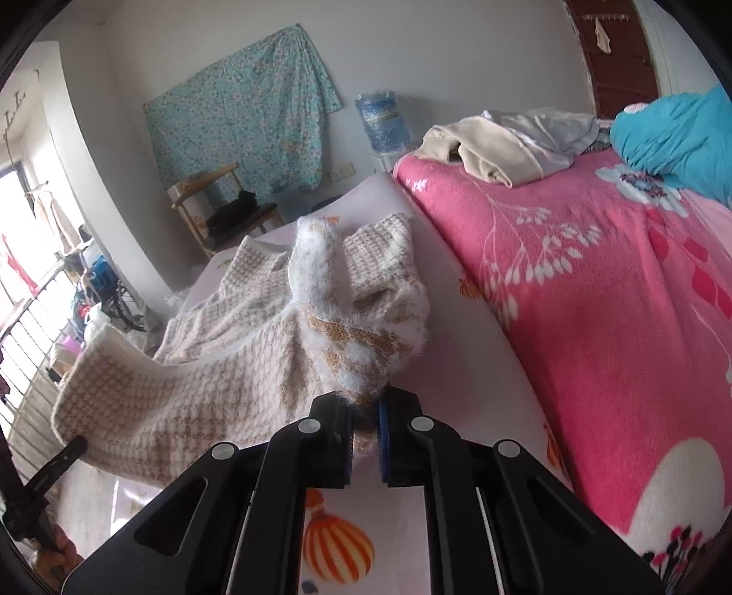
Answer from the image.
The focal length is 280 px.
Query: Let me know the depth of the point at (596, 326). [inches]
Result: 7.0 inches
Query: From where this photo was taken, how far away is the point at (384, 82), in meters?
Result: 1.411 meters
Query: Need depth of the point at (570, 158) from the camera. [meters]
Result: 0.424 meters
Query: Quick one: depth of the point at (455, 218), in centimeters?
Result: 39.2 centimeters
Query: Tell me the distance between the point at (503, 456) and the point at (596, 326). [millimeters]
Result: 201 millimeters
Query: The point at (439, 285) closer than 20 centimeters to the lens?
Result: No
